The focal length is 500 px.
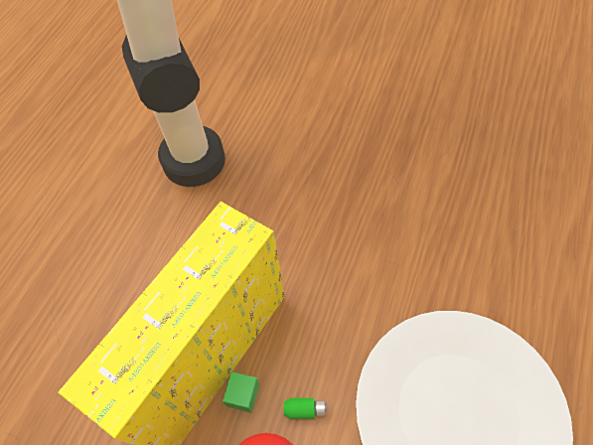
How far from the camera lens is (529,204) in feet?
2.26

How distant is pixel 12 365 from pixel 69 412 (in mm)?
99

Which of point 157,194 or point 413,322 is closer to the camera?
point 413,322

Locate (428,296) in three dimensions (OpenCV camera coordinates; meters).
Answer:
(0.166, 0.093, 0.626)

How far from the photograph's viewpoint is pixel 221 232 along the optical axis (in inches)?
19.12

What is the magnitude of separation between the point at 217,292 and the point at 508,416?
0.35 metres

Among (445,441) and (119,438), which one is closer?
(119,438)

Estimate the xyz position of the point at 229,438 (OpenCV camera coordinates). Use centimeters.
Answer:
(-7.4, 24.0, 55.2)

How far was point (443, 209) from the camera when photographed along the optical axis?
69.0 cm

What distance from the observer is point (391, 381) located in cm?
56.7

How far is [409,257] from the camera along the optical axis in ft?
2.15

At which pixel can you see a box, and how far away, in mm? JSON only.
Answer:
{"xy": [182, 335], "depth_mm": 435}

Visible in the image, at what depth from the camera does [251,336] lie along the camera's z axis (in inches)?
23.19

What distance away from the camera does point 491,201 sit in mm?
693

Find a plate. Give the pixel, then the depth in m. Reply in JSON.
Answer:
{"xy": [461, 397], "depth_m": 0.559}

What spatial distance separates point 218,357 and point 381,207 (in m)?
0.31

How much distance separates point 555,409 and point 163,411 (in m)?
0.41

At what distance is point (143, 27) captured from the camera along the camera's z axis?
513mm

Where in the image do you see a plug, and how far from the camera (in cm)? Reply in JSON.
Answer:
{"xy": [304, 408], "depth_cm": 54.4}

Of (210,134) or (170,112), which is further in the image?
(210,134)

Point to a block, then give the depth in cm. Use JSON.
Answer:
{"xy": [241, 391], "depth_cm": 54.5}
